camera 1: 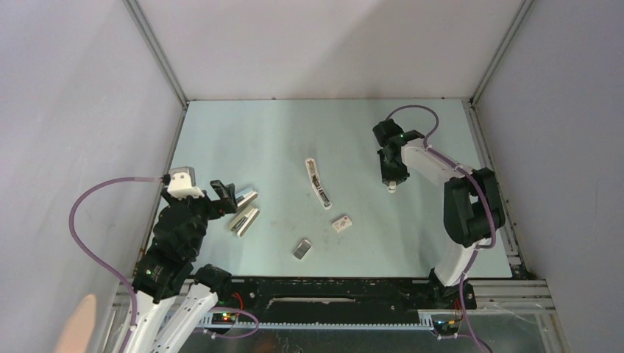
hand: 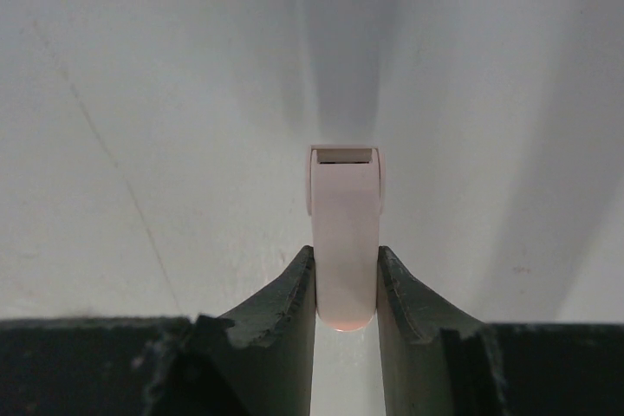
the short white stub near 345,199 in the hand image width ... 22 mm
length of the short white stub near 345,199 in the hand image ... 67 mm
